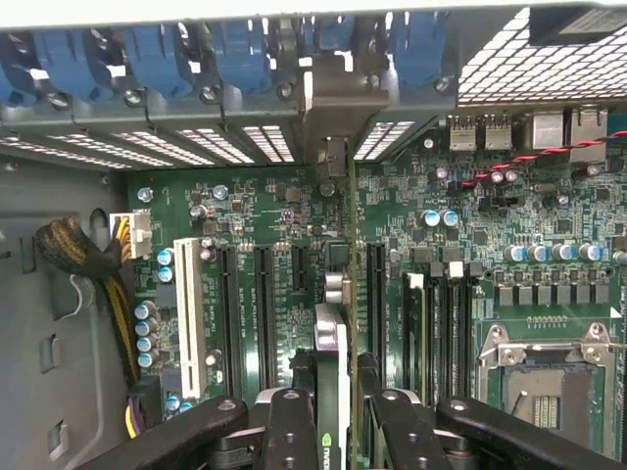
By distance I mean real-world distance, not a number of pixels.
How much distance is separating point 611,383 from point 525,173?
0.419 feet

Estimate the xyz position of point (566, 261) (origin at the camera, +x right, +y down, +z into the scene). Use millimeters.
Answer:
(140, 12, 210)

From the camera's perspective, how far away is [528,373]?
0.213m

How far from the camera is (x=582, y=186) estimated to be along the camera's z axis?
20.8 centimetres

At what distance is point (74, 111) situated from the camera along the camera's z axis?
0.102 meters

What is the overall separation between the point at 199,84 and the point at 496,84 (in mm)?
113

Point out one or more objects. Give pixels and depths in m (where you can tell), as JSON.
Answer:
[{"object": "CPU socket", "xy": [544, 376], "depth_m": 0.213}, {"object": "gpu", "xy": [331, 364]}, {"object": "green motherboard", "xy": [264, 206], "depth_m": 0.212}]

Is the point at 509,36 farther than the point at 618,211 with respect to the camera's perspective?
No

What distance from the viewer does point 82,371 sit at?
0.593 ft

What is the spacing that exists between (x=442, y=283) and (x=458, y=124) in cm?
8.2

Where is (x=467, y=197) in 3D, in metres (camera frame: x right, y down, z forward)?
(0.084, -0.023, 0.209)

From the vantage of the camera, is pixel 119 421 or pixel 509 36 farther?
pixel 119 421

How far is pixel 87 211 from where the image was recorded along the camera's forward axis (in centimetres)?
18.7

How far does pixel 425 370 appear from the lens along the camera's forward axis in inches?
8.39

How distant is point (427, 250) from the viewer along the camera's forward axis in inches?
8.19

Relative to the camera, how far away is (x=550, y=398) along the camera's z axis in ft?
0.703

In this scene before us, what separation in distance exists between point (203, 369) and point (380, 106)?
0.173m
